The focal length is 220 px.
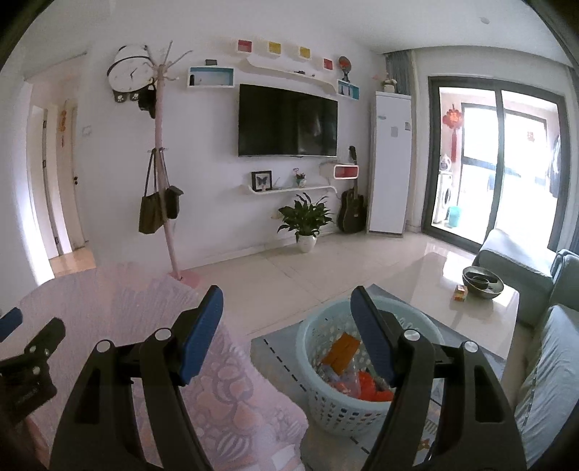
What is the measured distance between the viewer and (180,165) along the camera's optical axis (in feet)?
4.676

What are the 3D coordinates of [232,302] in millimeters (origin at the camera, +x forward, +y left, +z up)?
(1330, 348, -415)

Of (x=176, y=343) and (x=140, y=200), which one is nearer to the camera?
(x=176, y=343)

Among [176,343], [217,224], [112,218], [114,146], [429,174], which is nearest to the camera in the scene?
[176,343]

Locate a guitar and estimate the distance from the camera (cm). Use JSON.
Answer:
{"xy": [351, 205], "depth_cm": 237.5}

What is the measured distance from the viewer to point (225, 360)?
19.4cm

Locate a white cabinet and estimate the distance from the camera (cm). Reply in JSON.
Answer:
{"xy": [391, 163], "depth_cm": 214.0}

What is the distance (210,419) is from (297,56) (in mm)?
2291

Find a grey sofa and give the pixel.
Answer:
[550,359]

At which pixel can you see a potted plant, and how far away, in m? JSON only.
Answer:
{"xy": [306, 221], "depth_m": 1.877}

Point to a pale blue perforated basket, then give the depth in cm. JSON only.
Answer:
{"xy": [328, 409], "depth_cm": 26.8}

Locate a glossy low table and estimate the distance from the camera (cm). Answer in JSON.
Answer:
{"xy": [430, 296], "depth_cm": 76.5}

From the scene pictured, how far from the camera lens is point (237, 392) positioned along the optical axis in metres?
0.161

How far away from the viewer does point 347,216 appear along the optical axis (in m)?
2.385

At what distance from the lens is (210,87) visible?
1.298m

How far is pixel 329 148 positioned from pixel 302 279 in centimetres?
128.2

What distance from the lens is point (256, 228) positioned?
6.314 ft

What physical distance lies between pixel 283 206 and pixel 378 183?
1104 mm

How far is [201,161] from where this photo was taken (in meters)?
1.500

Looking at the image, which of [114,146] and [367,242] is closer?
[114,146]

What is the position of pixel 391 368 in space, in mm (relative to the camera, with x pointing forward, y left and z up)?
(62, -36, -47)

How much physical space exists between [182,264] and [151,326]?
1591mm

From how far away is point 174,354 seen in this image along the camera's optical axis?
0.218 ft
